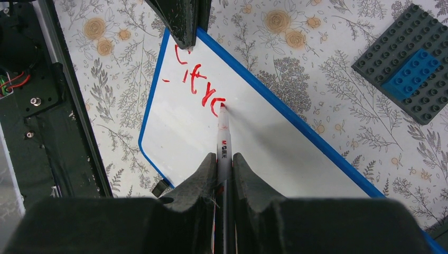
Operator: Is there more horizontal room between the grey studded building plate near (391, 50) and the left edge of the photo than between it and the right edge?
Robot: Yes.
Operator: Would shoving the grey studded building plate near (391, 50) rightward bring it closer to the middle of the picture?
Robot: No.
